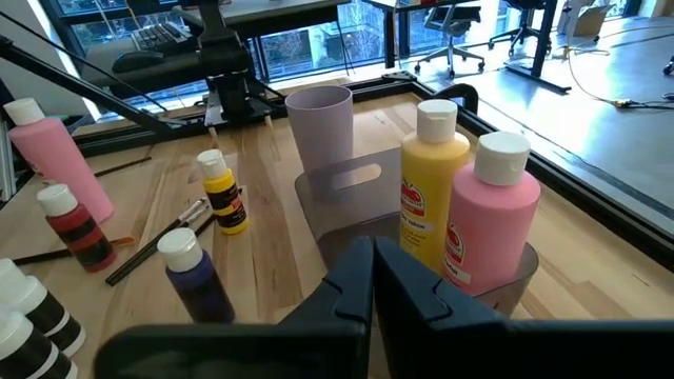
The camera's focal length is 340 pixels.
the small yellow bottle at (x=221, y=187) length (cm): 10
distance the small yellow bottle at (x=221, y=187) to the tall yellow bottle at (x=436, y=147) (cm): 24
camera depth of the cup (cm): 37
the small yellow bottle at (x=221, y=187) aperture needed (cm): 3
